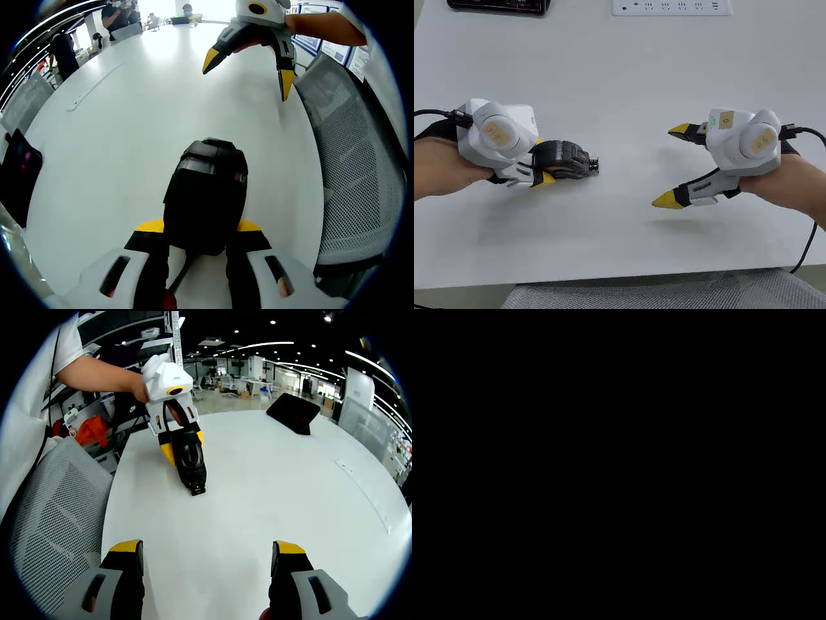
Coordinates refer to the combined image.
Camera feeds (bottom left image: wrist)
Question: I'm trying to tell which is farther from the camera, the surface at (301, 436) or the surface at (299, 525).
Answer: surface at (301, 436)

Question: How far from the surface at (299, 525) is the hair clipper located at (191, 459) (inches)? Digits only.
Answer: 7.8

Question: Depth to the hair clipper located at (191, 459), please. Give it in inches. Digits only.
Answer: 8.3

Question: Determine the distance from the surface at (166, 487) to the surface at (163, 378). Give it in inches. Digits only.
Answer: 7.5

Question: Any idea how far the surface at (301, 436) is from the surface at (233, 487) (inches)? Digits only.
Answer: 13.3

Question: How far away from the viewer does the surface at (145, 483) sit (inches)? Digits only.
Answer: 10.0

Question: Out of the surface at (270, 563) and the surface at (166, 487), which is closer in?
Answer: surface at (270, 563)

